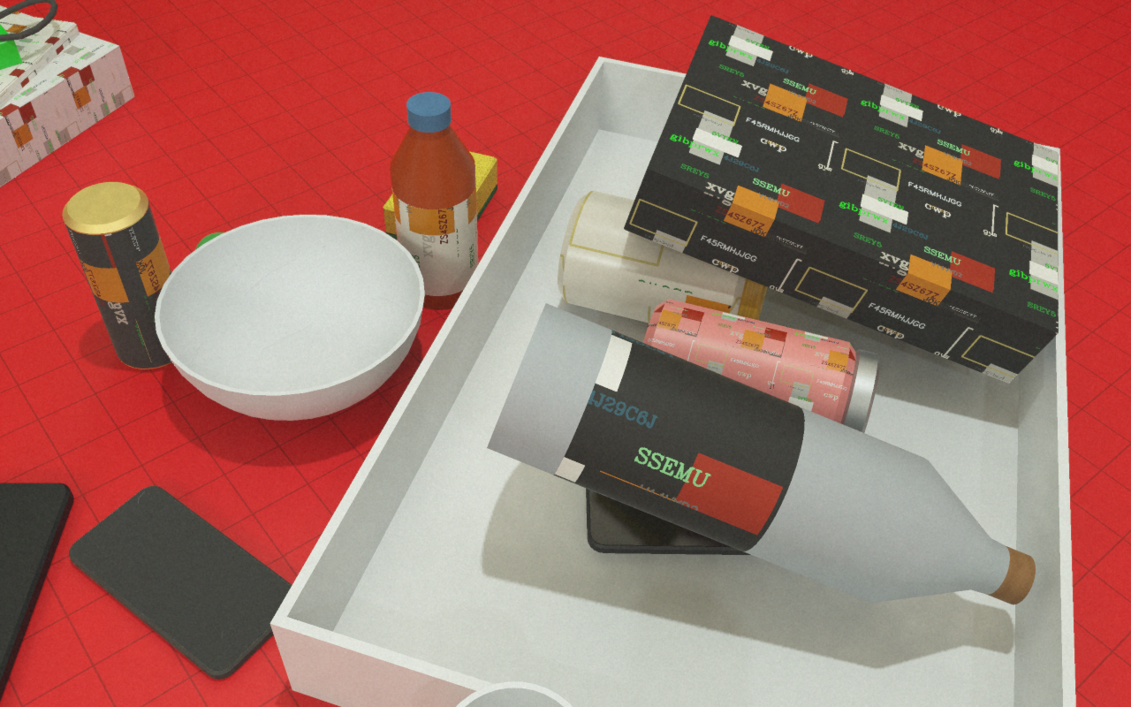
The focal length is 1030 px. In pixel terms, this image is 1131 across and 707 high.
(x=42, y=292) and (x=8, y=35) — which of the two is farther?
(x=8, y=35)

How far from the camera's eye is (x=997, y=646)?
61.8 cm

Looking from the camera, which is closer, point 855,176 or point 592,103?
point 855,176

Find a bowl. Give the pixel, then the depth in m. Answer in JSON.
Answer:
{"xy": [292, 315], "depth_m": 0.783}

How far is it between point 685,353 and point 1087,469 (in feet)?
1.023

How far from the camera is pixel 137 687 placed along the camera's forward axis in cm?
58.4

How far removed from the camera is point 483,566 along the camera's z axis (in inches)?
25.32

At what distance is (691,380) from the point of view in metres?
0.557

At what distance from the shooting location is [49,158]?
92.1 cm

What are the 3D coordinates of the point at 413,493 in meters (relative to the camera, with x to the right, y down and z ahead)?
(-0.100, 0.092, 0.680)

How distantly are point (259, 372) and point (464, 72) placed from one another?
0.438 meters

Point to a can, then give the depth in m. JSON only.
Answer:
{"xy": [121, 266], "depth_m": 0.677}

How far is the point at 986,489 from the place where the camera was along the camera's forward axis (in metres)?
0.700

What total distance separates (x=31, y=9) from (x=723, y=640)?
983 millimetres

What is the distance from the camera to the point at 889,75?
1073 millimetres

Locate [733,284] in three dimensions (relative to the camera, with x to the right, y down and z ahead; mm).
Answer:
(118, -49, 726)

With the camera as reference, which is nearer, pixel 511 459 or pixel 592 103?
pixel 511 459

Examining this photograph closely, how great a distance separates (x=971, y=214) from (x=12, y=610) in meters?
0.662

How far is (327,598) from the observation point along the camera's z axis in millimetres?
586
